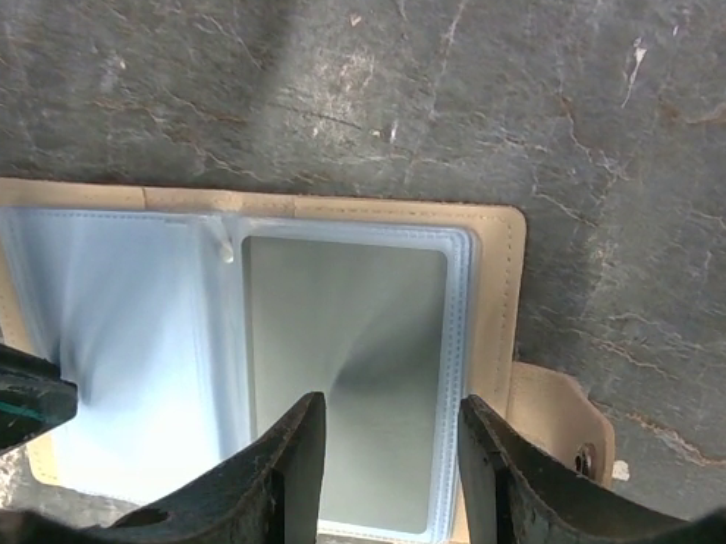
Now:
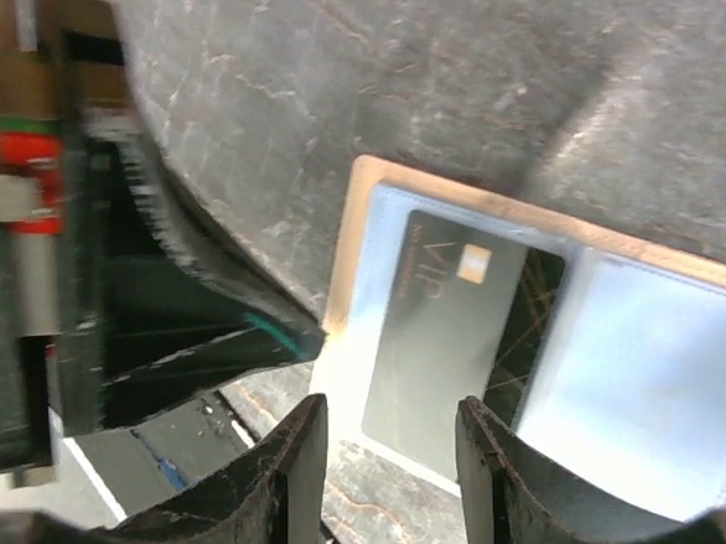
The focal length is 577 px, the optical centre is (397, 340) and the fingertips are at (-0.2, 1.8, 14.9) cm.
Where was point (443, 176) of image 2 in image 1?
[76, 181]
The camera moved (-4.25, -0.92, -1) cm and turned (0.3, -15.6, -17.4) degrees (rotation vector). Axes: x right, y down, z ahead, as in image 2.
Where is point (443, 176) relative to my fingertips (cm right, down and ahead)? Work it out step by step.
In image 1: (76, 181)
Lens distortion: small
Without the rotation = (76, 181) rotated by (-0.3, 15.6, 17.4) degrees = (310, 140)
Parallax in x = 310 - 443 = -133 px
Pixels from centre = 310 - 397 = -87 px
Depth = (focal length * move right - pixels from centre * move ahead) / parallax = (577 * (-4.25) - (-87) * (-1)) / (-133) = (-2452.25 - 87) / (-133) = -2539.25 / (-133) = 19.1 cm
Right of the camera = (x - centre x) * depth / focal length = (443 - 397) * 19.1 / 577 = 1.5 cm
Down from the camera = (y - centre y) * depth / focal length = (176 - 340) * 19.1 / 577 = -5.4 cm
Offset = (right, down, depth) - fingertips = (1.5, -5.4, 19.1) - (-0.2, 1.8, 14.9) = (1.7, -7.2, 4.2) cm
Would closing now pinch that exact spot? no
